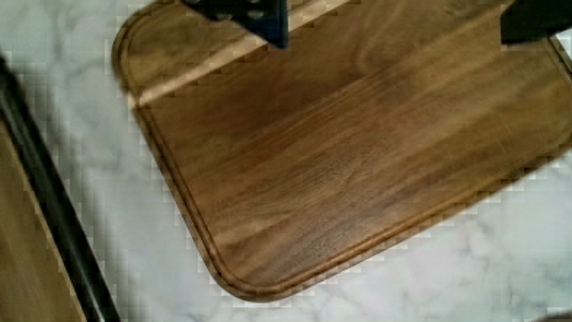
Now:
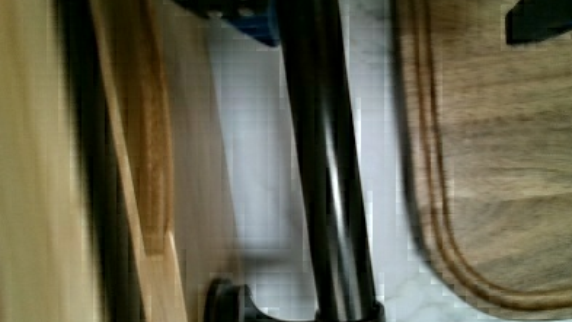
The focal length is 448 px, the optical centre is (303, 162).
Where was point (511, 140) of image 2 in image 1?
[239, 205]
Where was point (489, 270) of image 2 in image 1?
[252, 277]
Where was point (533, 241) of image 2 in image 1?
[269, 253]
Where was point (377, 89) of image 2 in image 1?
[168, 203]
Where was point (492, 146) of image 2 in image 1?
[230, 212]
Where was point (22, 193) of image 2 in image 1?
out of view
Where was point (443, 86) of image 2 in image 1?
[195, 191]
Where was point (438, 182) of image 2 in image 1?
[209, 240]
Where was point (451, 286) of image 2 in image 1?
[235, 294]
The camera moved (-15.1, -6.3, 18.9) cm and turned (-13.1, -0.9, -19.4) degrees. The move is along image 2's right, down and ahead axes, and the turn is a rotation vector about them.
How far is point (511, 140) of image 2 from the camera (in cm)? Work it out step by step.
In image 1: (239, 205)
Lens distortion: small
With the camera's turn undone = (239, 205) rotated by (13.1, 0.9, 19.4) degrees = (252, 81)
Shift in x = 252 - 511 = -259 px
Pixels from centre = 252 - 303 = -51 px
Depth = (focal length × move right - pixels from centre × move ahead) / shift = (448 × (-15.1) - (-51) × 18.9) / (-259) = (-6764.8 - (-963.9)) / (-259) = -5800.9 / (-259) = 22.4 cm
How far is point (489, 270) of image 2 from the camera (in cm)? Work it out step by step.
In image 1: (252, 277)
Lens distortion: small
With the camera's turn undone = (252, 277) rotated by (13.1, 0.9, 19.4) degrees = (243, 153)
Shift in x = 243 - 489 = -246 px
Pixels from centre = 243 - 303 = -60 px
Depth = (focal length × move right - pixels from centre × move ahead) / shift = (448 × (-15.1) - (-60) × 18.9) / (-246) = (-6764.8 - (-1134)) / (-246) = -5630.8 / (-246) = 22.9 cm
